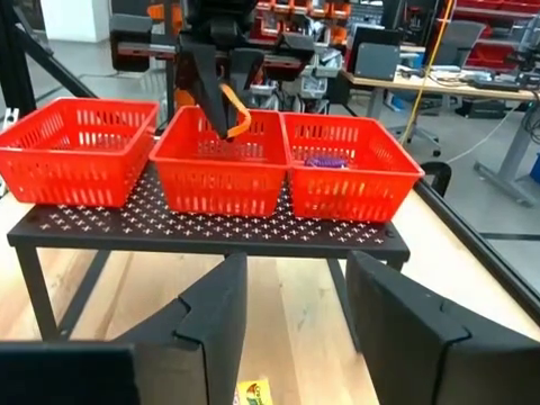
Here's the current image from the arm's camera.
how much to nudge the hand left or right for the dark perforated stand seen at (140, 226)
Answer: Left: 11.1 centimeters.
Give me the range from the camera to the dark perforated stand.
Answer: 29.8 centimeters.
